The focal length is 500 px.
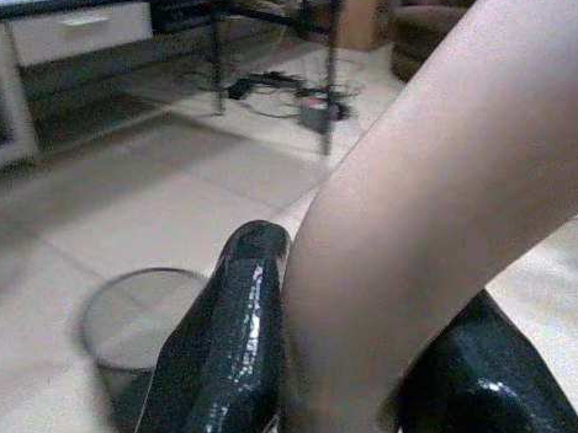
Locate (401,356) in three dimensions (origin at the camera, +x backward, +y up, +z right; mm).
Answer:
(-64, -18, 14)

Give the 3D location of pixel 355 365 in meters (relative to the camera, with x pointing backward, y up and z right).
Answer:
(-0.065, -0.019, 0.009)

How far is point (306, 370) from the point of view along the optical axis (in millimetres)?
69

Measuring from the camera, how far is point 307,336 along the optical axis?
2.64 inches

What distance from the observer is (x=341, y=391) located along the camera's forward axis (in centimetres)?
6.8

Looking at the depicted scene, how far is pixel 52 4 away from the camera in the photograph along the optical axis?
82.9 cm

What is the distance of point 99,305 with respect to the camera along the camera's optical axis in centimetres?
81.3

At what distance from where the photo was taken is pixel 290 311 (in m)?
0.069

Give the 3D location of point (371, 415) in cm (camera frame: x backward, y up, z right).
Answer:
(-7.1, -2.8, 1.2)

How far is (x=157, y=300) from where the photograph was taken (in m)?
0.876

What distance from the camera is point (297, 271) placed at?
67mm

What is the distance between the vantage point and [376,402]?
0.069m
